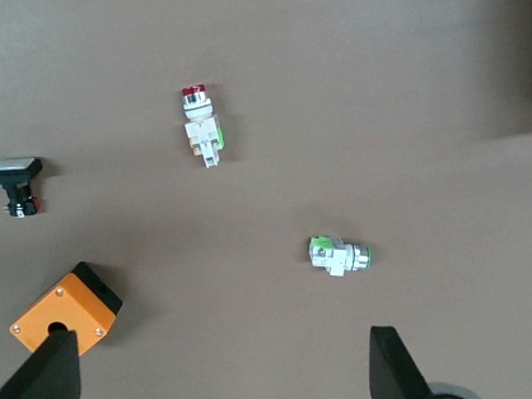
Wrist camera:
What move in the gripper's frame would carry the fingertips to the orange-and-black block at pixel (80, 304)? 171 millimetres to the left, then 119 millimetres down, then 325 millimetres forward
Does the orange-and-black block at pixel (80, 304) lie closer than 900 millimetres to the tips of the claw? yes
